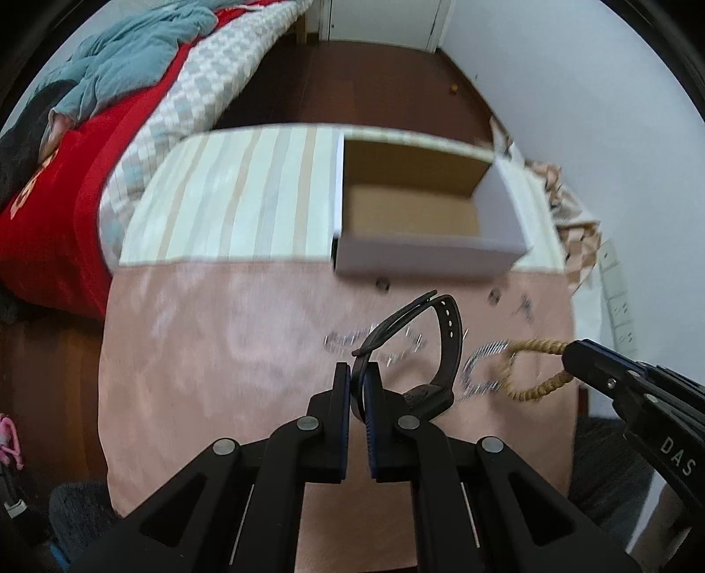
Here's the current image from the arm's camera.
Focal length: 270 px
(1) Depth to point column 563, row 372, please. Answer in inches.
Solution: 5.1 in or so.
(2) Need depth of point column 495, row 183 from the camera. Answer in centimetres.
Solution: About 25.2 cm.
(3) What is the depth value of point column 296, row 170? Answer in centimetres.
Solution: Maybe 29.3 cm.
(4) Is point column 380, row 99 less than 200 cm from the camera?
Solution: yes
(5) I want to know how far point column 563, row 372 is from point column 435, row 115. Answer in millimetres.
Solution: It comes to 1357 mm.
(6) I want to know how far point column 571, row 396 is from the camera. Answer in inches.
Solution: About 9.5 in.
